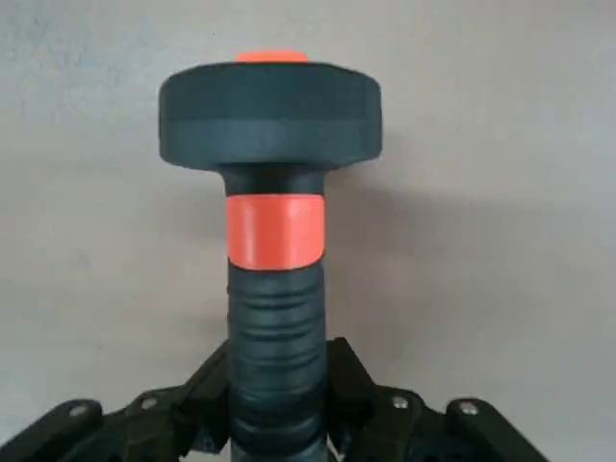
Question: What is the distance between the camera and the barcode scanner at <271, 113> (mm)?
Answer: ~77 millimetres

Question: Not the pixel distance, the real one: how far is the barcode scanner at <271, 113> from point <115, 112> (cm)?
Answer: ~15 centimetres

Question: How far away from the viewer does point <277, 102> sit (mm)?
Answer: ~77 millimetres

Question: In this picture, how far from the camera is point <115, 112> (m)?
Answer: ~0.19 metres

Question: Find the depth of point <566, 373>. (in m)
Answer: ~0.22 metres

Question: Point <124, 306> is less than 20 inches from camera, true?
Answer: yes

